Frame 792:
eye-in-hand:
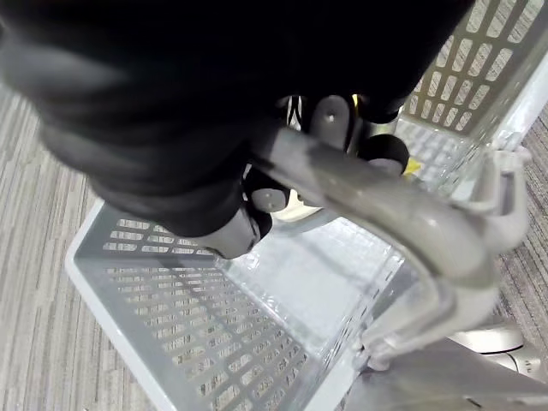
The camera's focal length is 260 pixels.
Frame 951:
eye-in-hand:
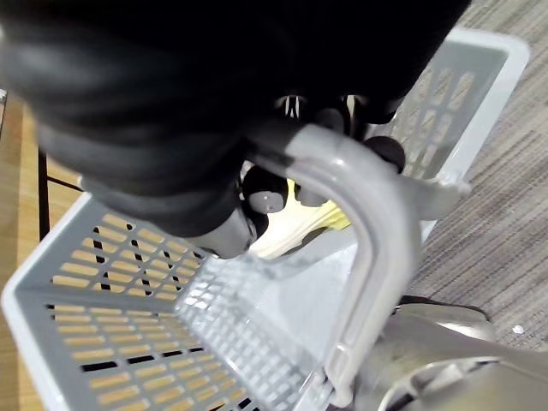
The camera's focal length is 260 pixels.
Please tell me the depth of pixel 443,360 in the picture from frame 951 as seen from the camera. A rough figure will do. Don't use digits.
One hundred sixty-seven millimetres.
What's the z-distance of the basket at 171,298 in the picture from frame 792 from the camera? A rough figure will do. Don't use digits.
Two hundred eighty-one millimetres.
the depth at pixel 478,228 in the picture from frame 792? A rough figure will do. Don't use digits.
Fifty-one millimetres.
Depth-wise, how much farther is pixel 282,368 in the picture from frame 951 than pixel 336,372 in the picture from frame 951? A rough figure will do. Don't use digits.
One hundred ninety-one millimetres.
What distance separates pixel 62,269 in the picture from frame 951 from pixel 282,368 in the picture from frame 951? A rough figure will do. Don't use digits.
Two hundred sixty-nine millimetres.
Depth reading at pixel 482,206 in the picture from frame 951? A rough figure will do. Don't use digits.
Five hundred millimetres.
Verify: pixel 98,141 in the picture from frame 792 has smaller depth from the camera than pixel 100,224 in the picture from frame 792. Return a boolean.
True
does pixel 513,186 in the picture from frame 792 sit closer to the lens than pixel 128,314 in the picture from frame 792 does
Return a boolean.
True
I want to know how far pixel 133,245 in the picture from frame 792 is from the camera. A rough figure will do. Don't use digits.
Two hundred eighty-eight millimetres.
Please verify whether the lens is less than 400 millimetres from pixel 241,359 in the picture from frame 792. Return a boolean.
True
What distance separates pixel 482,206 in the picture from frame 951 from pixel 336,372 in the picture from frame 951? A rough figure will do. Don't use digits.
Five hundred forty-five millimetres.
